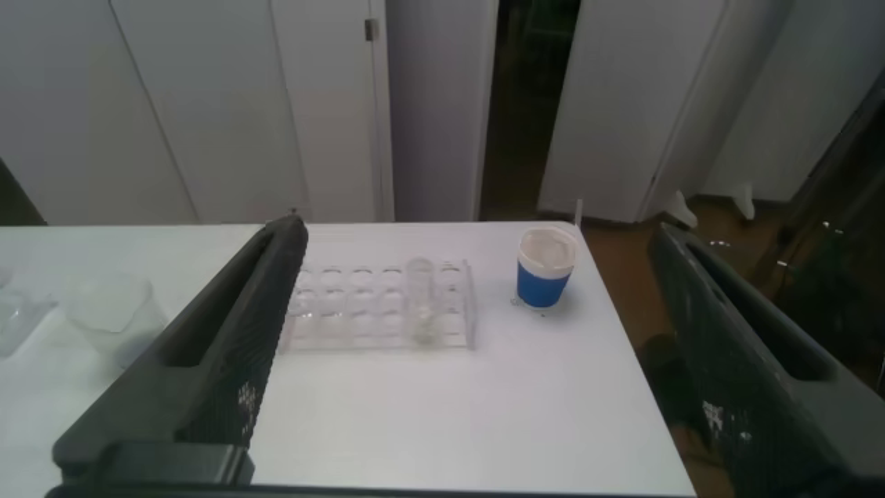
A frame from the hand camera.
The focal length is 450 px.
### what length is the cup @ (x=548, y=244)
That's around 10.6 cm.

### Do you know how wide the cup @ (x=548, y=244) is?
Somewhere near 6.4 cm.

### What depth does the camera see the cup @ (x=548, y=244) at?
Approximately 57.2 cm.

